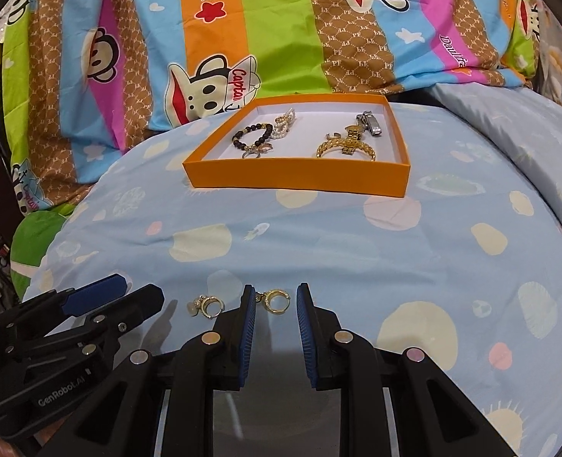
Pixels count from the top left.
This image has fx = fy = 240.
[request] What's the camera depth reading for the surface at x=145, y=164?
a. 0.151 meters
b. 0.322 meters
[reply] b. 0.322 meters
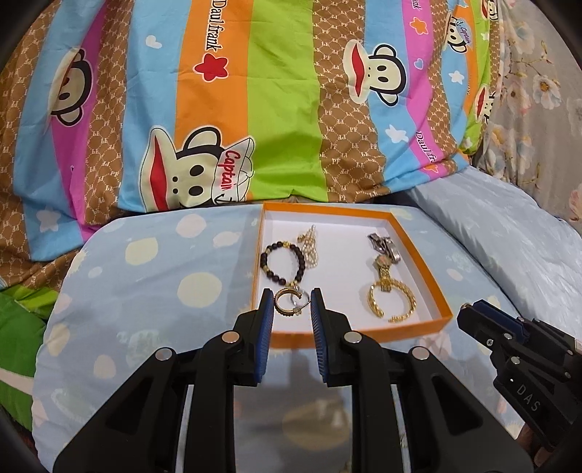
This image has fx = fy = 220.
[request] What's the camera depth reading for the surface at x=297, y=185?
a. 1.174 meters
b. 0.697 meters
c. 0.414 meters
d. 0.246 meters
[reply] c. 0.414 meters
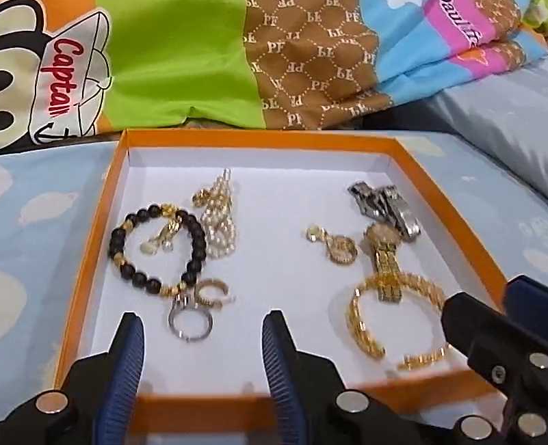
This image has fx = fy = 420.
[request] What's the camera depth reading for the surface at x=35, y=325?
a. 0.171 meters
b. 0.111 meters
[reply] a. 0.171 meters
